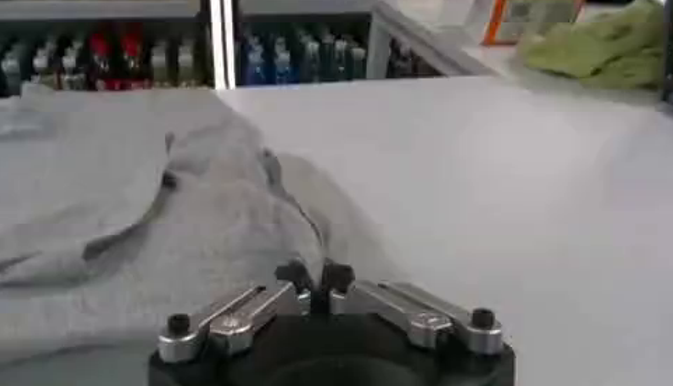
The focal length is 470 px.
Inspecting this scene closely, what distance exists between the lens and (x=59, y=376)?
0.693ft

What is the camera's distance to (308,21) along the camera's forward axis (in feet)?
4.60

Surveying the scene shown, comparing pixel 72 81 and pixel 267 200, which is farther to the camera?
pixel 72 81

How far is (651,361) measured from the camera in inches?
9.93

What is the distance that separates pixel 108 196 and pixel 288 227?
5.12 inches

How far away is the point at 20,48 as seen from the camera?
45.92 inches

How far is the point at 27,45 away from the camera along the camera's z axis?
1.19 meters

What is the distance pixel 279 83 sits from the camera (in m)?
1.26

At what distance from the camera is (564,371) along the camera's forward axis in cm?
24.2

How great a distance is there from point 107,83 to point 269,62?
0.43 meters

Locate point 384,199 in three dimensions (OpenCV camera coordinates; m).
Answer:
(0.035, 0.004, 0.354)

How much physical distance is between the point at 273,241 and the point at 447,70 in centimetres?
60.3

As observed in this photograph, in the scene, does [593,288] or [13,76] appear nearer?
[593,288]

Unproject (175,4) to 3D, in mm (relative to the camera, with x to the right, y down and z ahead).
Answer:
(-394, -460, 1090)

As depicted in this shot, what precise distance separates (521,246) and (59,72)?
3.946ft

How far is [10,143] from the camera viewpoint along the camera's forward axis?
341mm

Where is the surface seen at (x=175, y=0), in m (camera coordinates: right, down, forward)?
(-0.396, -0.473, 1.096)

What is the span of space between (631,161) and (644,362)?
243 millimetres

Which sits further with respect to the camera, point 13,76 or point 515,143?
point 13,76

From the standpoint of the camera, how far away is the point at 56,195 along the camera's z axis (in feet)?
0.99

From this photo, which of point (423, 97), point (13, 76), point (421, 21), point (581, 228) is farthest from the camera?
point (13, 76)

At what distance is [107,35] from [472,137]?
3.654ft

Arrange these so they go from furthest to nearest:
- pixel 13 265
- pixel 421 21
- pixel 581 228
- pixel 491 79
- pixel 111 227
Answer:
pixel 421 21 → pixel 491 79 → pixel 581 228 → pixel 111 227 → pixel 13 265
